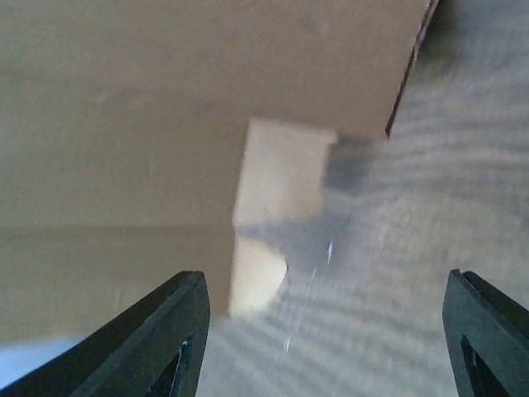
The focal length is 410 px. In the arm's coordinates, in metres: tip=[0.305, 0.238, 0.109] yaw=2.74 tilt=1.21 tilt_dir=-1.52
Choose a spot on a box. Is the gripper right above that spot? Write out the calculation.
Box: at (157, 25)
Going straight down, the gripper lands at: (525, 333)
Offset right in the image ~ -0.040 m
Offset up in the image ~ 0.094 m
Image right, in the arm's axes = (cos(yaw), sin(yaw)) = (cos(2.74), sin(2.74)) = (-0.920, 0.391)
Image up, in the arm's axes = (-sin(yaw), cos(yaw)) = (-0.391, -0.920)
Move = offset right * image right + offset up * image up = -0.040 * (-0.920, 0.391) + 0.094 * (-0.391, -0.920) = (0.000, -0.102) m
Goal = tip + move = (0.305, 0.238) + (0.000, -0.102) = (0.305, 0.136) m
Distance to move = sqrt(0.000**2 + (-0.102)**2) = 0.102 m
Lined up (within 0.02 m)? 0.102 >= 0.02, so no
